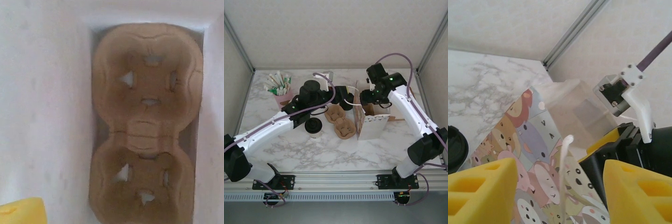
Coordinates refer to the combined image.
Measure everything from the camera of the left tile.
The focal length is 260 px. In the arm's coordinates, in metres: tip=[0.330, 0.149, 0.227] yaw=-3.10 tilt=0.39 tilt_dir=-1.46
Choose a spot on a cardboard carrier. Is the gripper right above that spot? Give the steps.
Cardboard carrier: at (144, 135)
Going straight down, the gripper lands at: (145, 140)
Error right in the image ≈ -0.002 m
Error up in the image ≈ 0.005 m
Image right, in the arm's axes = (cos(yaw), sin(yaw)) = (cos(-3.10), sin(-3.10)) = (-0.999, -0.042)
Image up, in the arm's axes = (-sin(yaw), cos(yaw)) = (0.042, -0.999)
Move = error right * image right + error up * image up = -0.002 * (-0.999, -0.042) + 0.005 * (0.042, -0.999) = (0.002, -0.005) m
Target = tip + move = (0.330, 0.149) + (0.002, -0.005) = (0.332, 0.144) m
Length of the move = sqrt(0.002^2 + (-0.005)^2) = 0.005 m
Lined up (within 0.02 m)? 0.005 < 0.02, so yes
